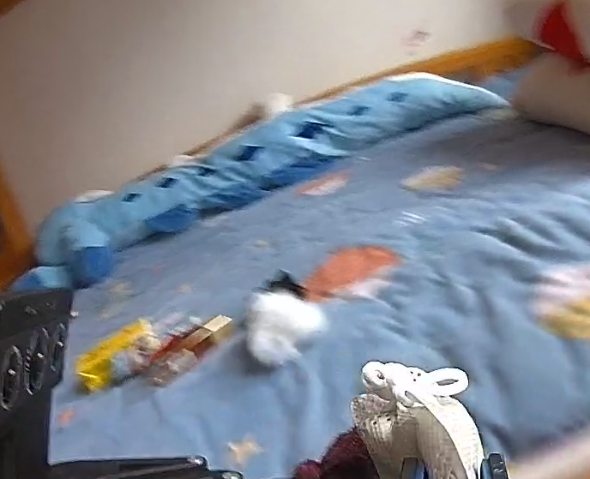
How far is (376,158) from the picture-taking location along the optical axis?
1273mm

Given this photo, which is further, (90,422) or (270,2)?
(270,2)

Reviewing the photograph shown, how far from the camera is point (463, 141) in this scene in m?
1.132

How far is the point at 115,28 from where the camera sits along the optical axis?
151.3cm

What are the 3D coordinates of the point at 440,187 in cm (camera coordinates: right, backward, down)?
(25.1, -90.4, -9.6)

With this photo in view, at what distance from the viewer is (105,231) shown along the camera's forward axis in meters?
1.465

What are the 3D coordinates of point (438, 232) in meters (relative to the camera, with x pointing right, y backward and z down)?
(0.189, -0.681, -0.011)

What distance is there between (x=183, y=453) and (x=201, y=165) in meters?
1.107

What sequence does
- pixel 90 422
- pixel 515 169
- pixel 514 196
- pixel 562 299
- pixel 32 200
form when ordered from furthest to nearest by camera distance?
pixel 32 200 > pixel 515 169 > pixel 514 196 > pixel 90 422 > pixel 562 299

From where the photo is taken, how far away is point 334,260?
2.386 ft

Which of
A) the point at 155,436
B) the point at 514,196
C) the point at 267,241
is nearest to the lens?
the point at 155,436

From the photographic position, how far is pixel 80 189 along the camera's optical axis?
1648 millimetres

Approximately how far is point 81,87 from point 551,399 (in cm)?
164.0

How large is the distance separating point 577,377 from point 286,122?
3.843 feet

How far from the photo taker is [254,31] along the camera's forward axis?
1.522 metres

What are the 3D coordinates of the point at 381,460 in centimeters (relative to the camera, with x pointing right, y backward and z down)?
(2.0, -12.4, 5.6)

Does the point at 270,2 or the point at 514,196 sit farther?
the point at 270,2

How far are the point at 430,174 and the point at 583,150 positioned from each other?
30.5 centimetres

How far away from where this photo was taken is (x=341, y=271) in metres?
0.692

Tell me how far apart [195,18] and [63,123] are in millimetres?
526

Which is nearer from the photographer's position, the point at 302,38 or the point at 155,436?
the point at 155,436

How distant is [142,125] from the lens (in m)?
1.597

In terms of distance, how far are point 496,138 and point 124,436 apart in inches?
36.70
